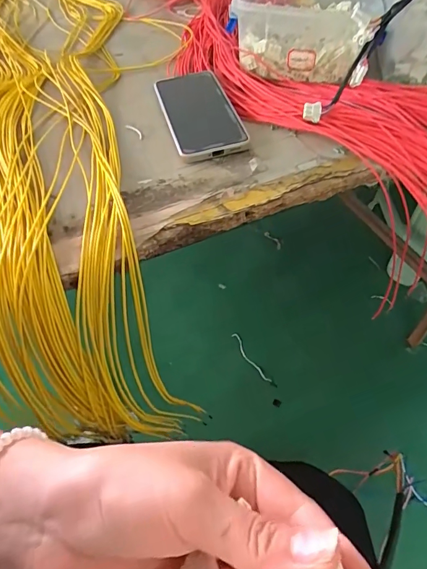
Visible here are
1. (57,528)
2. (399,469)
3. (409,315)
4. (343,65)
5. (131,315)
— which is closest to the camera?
(57,528)

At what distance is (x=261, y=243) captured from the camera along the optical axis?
1.330 meters

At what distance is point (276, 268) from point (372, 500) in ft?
2.306

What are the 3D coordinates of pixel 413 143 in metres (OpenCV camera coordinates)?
(0.202, -0.142, 0.402)

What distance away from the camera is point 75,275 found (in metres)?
0.325

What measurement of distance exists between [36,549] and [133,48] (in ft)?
1.955

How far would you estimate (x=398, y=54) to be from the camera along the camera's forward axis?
0.500 meters

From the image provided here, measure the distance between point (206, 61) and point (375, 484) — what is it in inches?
34.54

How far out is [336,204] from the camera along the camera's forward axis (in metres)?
1.219

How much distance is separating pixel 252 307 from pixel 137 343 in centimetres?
100.0

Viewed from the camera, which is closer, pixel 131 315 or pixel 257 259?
pixel 131 315

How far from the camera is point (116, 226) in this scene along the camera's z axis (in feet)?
1.132

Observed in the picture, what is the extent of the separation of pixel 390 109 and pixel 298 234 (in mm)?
867

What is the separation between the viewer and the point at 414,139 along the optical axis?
402mm

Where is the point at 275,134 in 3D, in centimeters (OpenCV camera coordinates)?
(6.8, -16.5, 44.0)

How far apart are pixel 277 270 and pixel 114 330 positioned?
1033mm

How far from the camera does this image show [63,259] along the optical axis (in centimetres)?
33.0

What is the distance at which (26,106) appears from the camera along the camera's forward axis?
484mm

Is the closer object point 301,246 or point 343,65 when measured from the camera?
point 343,65

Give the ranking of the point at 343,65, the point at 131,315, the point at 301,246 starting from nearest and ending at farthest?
1. the point at 131,315
2. the point at 343,65
3. the point at 301,246

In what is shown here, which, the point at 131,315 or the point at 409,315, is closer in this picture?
the point at 131,315

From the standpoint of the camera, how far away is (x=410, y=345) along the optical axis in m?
1.091

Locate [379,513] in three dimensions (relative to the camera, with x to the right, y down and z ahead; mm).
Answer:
(343, 473, 855)
